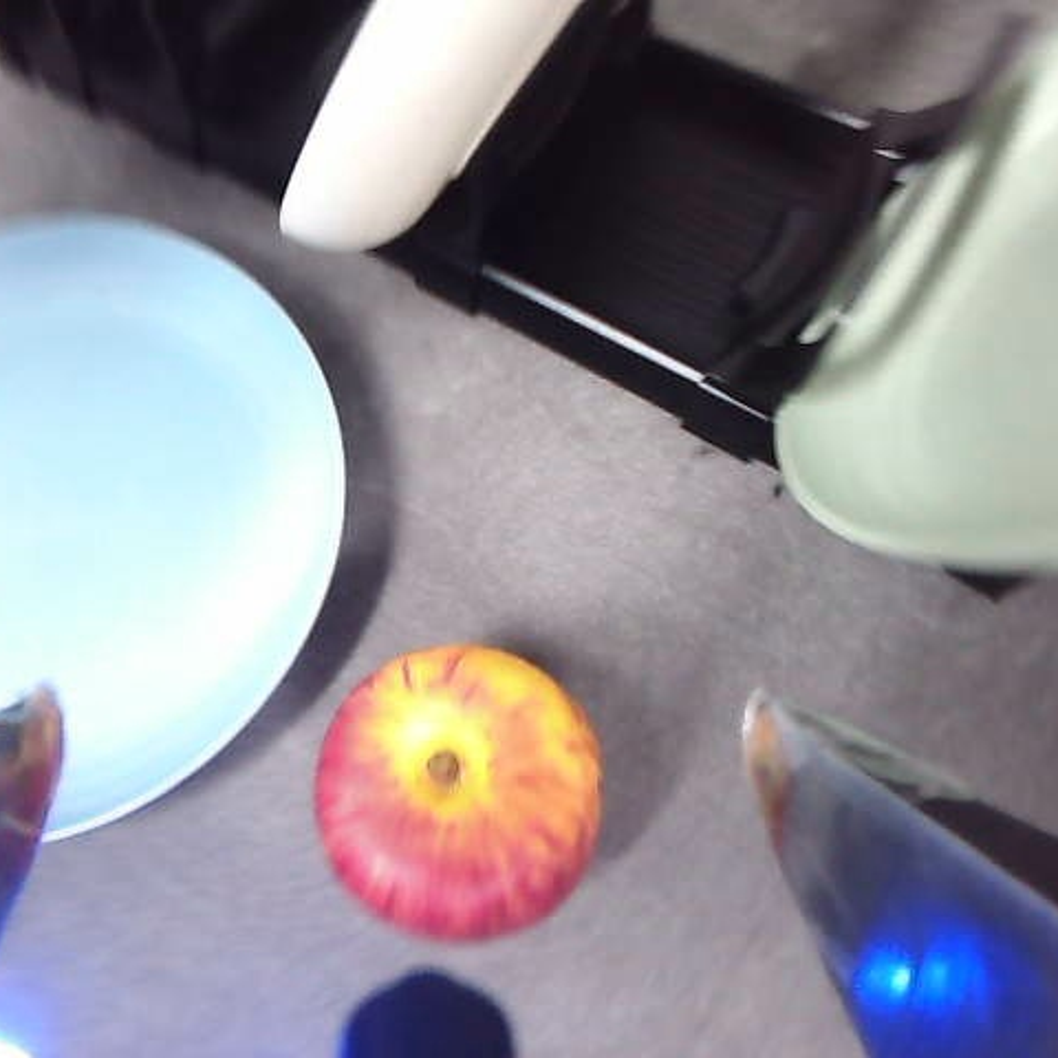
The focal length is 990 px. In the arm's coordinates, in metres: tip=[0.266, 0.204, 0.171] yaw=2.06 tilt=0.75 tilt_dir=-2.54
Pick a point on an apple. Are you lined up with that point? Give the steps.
Apple: pixel (455, 792)
Where the gripper would land if it went straight down: (450, 797)
Gap right in the picture: about 0.001 m
Gap up in the picture: about 0.002 m
Picture right, in the arm's axes = (cos(yaw), sin(yaw)) = (cos(2.06), sin(2.06)) = (-0.470, 0.883)
Picture up, in the arm's axes = (-sin(yaw), cos(yaw)) = (-0.883, -0.470)
Move = gap right * picture right + gap up * picture up = 0.001 * (-0.470, 0.883) + 0.002 * (-0.883, -0.470) = (-0.002, 0.000) m
Goal = tip + move = (0.266, 0.204) + (-0.002, 0.000) = (0.264, 0.204) m
Length of the move = sqrt((-0.002)^2 + 0.000^2) = 0.002 m
Lined up (within 0.02 m)? 0.002 < 0.02, so yes
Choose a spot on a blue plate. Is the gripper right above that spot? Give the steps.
Blue plate: pixel (18, 519)
Where the gripper would land if it went straight down: (450, 797)
Gap right in the picture: about -0.143 m
Gap up in the picture: about 0.094 m
Picture right, in the arm's axes = (cos(yaw), sin(yaw)) = (cos(2.06), sin(2.06)) = (-0.470, 0.883)
Picture up, in the arm's axes = (-sin(yaw), cos(yaw)) = (-0.883, -0.470)
Move = gap right * picture right + gap up * picture up = -0.143 * (-0.470, 0.883) + 0.094 * (-0.883, -0.470) = (-0.016, -0.170) m
Goal = tip + move = (0.266, 0.204) + (-0.016, -0.170) = (0.250, 0.034) m
Length of the move = sqrt((-0.016)^2 + (-0.170)^2) = 0.171 m
Lined up (within 0.02 m)? 0.171 >= 0.02, so no
